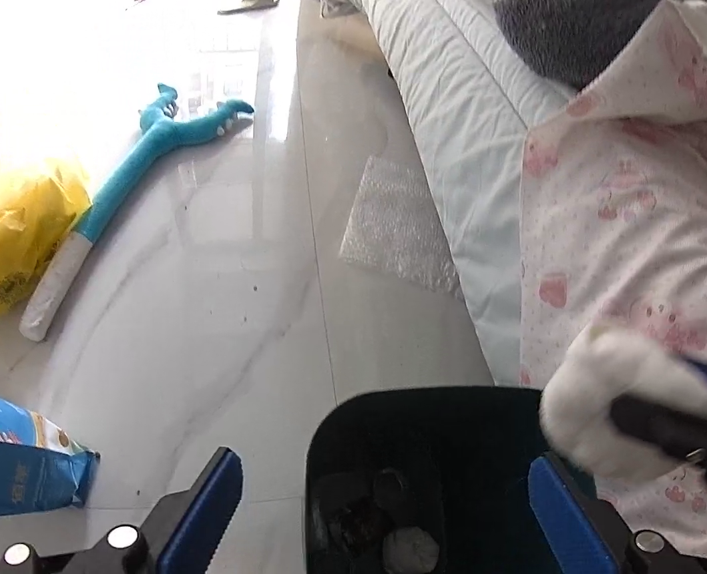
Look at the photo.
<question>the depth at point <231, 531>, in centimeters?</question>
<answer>Around 42.8 cm.</answer>
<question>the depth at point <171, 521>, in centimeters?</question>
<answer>Around 7.6 cm.</answer>
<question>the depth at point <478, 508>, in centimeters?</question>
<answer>Around 41.2 cm.</answer>
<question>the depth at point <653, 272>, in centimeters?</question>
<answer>Around 23.0 cm.</answer>
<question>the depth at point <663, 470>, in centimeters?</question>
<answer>Around 12.0 cm.</answer>
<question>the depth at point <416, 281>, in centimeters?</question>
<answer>Around 68.3 cm.</answer>
